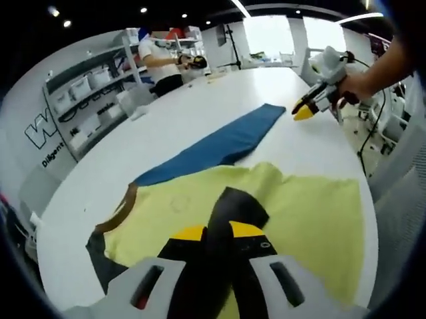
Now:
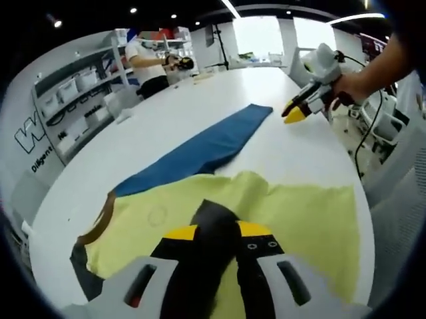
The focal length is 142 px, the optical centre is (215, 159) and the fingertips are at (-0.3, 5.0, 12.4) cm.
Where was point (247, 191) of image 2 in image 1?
[264, 180]
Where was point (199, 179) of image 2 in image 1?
[220, 169]
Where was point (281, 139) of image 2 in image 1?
[293, 136]
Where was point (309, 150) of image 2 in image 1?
[318, 146]
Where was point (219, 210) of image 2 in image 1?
[241, 196]
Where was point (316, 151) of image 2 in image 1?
[324, 147]
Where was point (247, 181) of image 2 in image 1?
[264, 171]
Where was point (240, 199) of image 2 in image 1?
[258, 187]
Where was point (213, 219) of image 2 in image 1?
[235, 204]
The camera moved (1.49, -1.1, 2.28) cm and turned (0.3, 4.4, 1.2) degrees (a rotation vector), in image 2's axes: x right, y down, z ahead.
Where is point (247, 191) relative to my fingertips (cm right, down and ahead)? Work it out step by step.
In image 1: (264, 180)
Lens distortion: too large to triangulate
Depth by eye ≈ 17.0 cm
Right of the camera ≈ 4.0 cm
Down from the camera ≈ 4.0 cm
From the fingertips = (right, down, depth) − fingertips = (4.0, 4.0, 17.0) − (-0.3, 5.0, 12.4) = (4.3, -1.0, 4.6) cm
Between the fingers? no
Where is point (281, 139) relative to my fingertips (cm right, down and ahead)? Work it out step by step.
In image 1: (293, 136)
Lens distortion: too large to triangulate
Depth by eye ≈ 25.9 cm
Right of the camera ≈ 13.2 cm
Down from the camera ≈ -4.0 cm
From the fingertips = (right, down, depth) − fingertips = (13.2, -4.0, 25.9) − (-0.3, 5.0, 12.4) = (13.5, -9.0, 13.5) cm
Between the fingers? no
